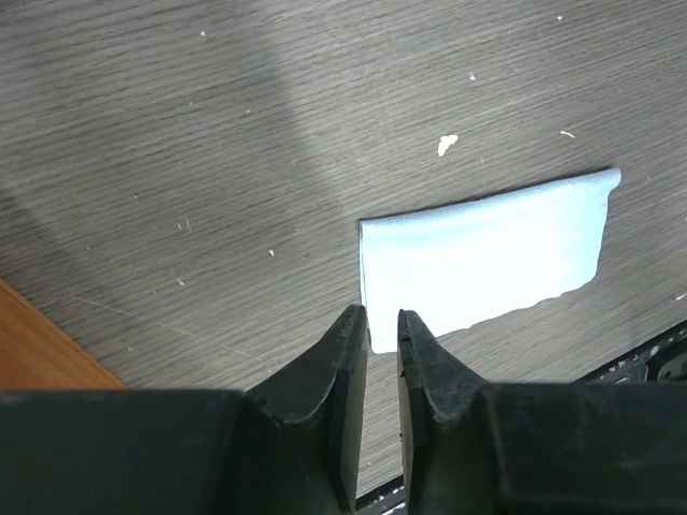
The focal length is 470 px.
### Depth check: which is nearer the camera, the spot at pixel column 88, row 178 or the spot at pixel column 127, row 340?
Checking the spot at pixel column 88, row 178 against the spot at pixel column 127, row 340, the one with less depth is the spot at pixel column 88, row 178.

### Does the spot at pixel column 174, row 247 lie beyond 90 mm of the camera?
Yes

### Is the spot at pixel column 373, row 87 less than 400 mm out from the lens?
Yes

